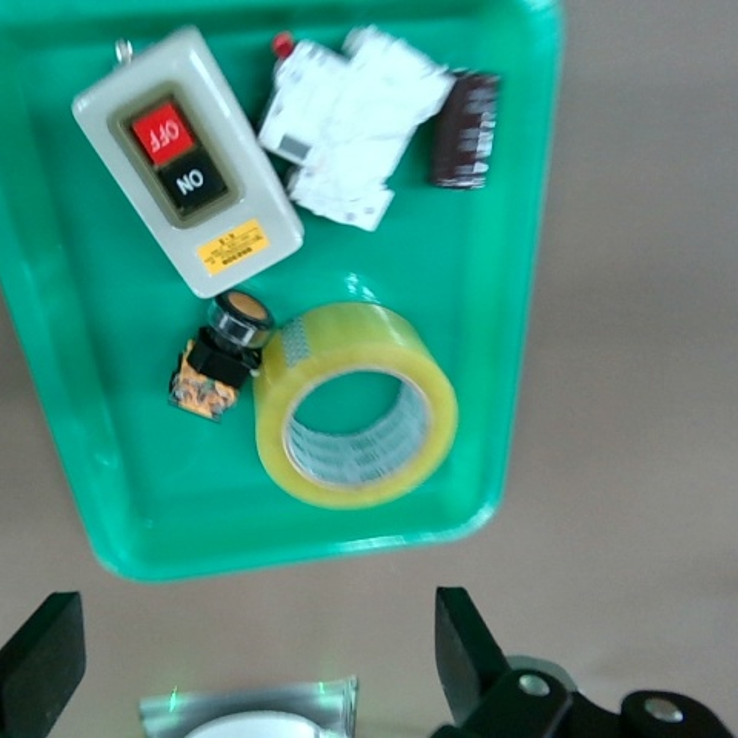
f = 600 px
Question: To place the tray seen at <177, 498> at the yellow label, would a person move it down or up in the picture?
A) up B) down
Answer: A) up

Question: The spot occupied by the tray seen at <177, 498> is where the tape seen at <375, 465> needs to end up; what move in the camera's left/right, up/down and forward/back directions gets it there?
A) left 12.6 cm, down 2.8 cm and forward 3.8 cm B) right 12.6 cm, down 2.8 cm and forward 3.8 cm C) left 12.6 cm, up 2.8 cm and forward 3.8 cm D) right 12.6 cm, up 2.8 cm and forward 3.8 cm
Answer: A) left 12.6 cm, down 2.8 cm and forward 3.8 cm

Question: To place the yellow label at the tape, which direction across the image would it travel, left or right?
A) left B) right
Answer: B) right

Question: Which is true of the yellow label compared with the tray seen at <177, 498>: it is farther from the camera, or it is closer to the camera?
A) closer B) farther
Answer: A) closer

